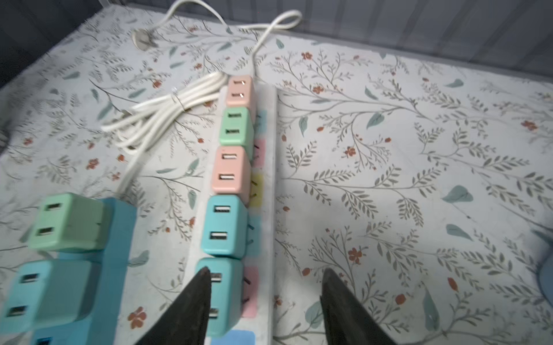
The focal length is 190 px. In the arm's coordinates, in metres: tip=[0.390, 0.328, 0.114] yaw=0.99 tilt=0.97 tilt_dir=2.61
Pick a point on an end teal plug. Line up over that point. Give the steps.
End teal plug: pixel (227, 298)
Where the gripper would land: (271, 280)
Error right in the picture ≈ -0.026 m
Error up in the picture ≈ -0.010 m
Picture right, in the arm's axes = (cos(yaw), sin(yaw)) = (cos(0.99), sin(0.99)) = (0.549, 0.836)
Picture up, in the arm's axes = (-sin(yaw), cos(yaw)) = (-0.836, 0.549)
Move = error right × picture right + error up × picture up = -0.026 × (0.549, 0.836) + (-0.010) × (-0.836, 0.549) = (-0.006, -0.027) m
New position = tip + move = (0.390, 0.328) + (-0.006, -0.027) = (0.384, 0.301) m
Distance to move = √((-0.006)² + (-0.027)²) = 0.028 m
Lined up before the move (within 0.02 m)? 0.028 ≥ 0.02, so no
